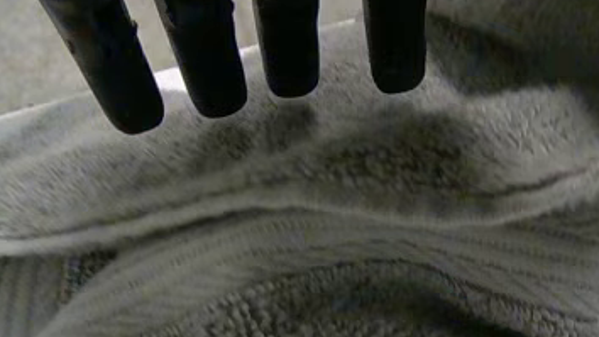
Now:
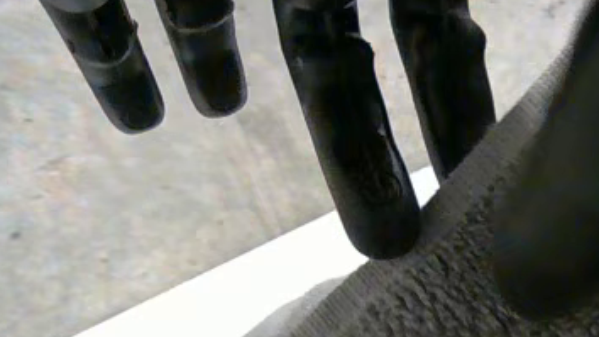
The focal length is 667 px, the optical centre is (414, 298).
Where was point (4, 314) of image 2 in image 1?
out of view
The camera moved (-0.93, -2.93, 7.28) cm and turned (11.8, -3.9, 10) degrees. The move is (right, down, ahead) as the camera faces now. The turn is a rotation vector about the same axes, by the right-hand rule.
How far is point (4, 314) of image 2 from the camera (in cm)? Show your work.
Same point in image 1: out of view, so can't triangulate
Depth by eye ≈ 57.1 cm
